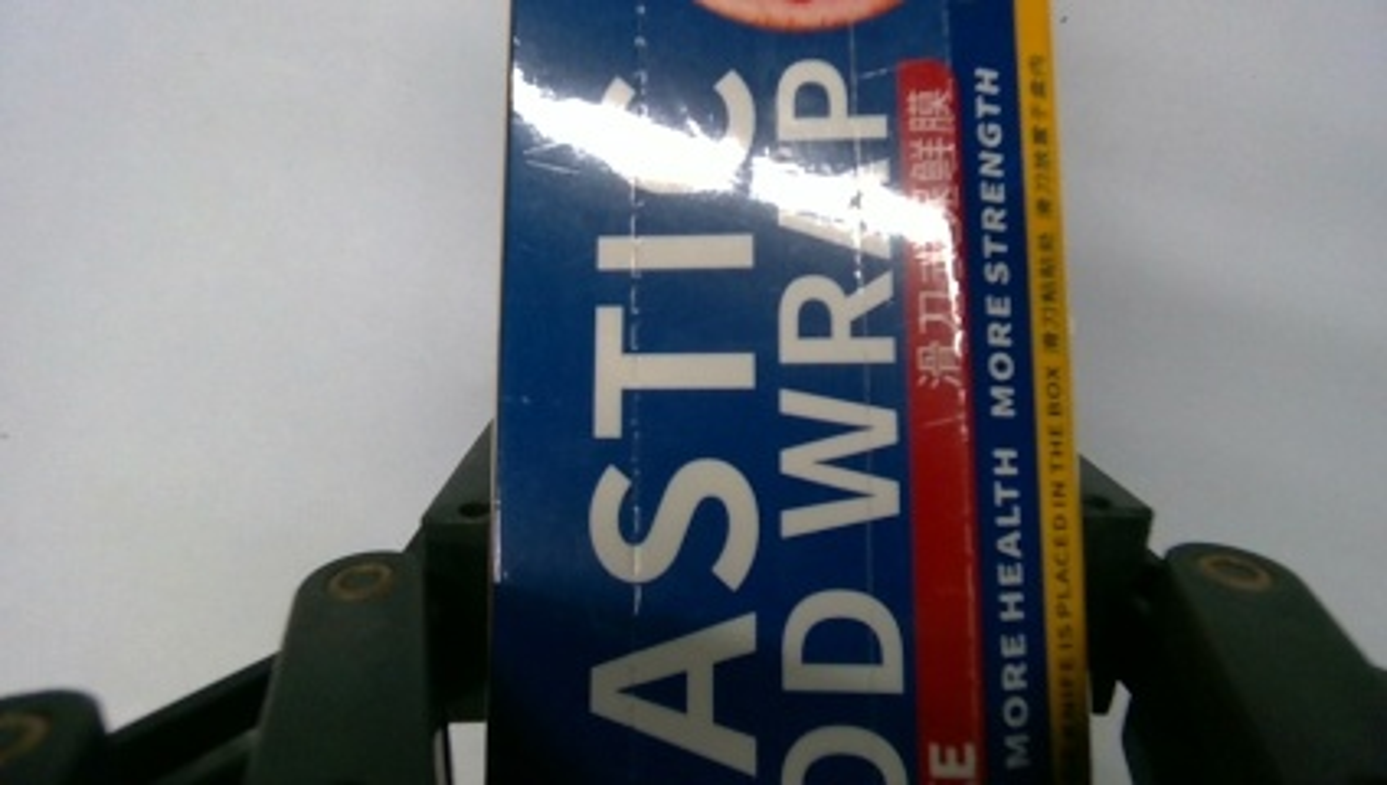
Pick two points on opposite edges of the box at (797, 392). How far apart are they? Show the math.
True size ≈ 4.5 cm
Opposite edges: (498, 392), (1071, 392)
Size in the image = 1071 − 498 = 573 px
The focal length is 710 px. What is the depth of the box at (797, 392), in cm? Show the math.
Distance = focal length × true size ÷ size in the image = 710 × 4.5 ÷ 573 = 5.6 cm
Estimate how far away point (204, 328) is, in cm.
12.5
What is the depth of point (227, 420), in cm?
12.4
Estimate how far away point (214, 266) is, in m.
0.13
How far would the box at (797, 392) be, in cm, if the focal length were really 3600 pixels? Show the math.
Distance = focal length × true size ÷ size in the image = 3600 × 4.5 ÷ 573 = 28.3 cm
